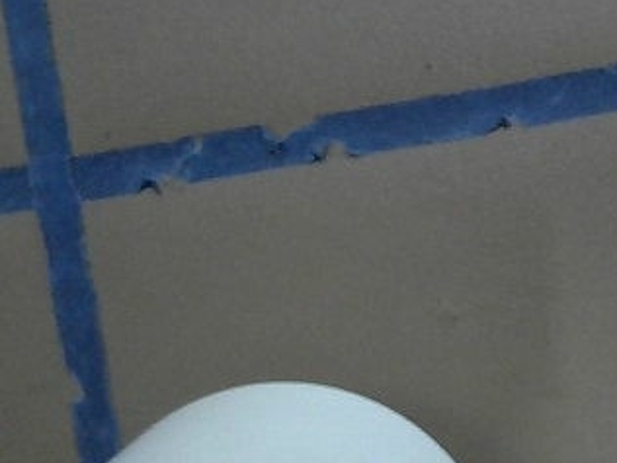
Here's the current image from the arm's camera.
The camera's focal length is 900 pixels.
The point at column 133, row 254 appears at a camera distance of 0.20 m.
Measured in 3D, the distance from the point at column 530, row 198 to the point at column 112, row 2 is 0.10 m.
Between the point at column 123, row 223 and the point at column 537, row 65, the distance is 0.09 m.
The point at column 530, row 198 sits 0.18 m from the camera.
